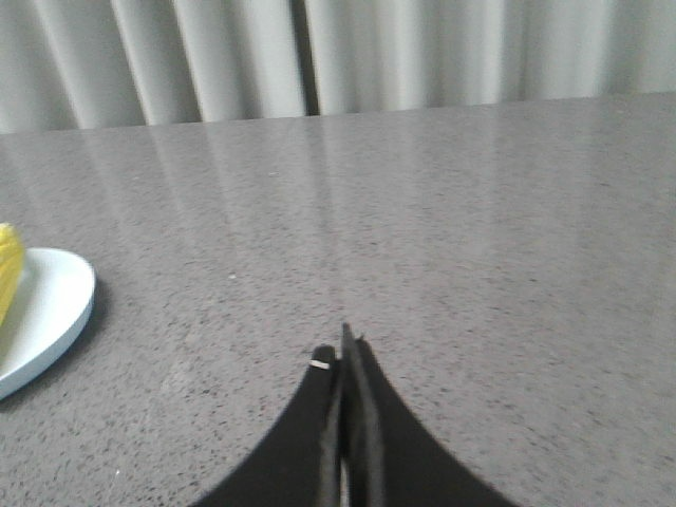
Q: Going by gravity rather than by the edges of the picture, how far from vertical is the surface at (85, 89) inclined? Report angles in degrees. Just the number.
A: 2
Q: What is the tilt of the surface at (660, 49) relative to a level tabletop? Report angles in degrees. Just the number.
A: 89
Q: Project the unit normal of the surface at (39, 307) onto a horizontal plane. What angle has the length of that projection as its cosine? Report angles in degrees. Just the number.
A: 81
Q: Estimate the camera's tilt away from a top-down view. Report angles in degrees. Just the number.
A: 58
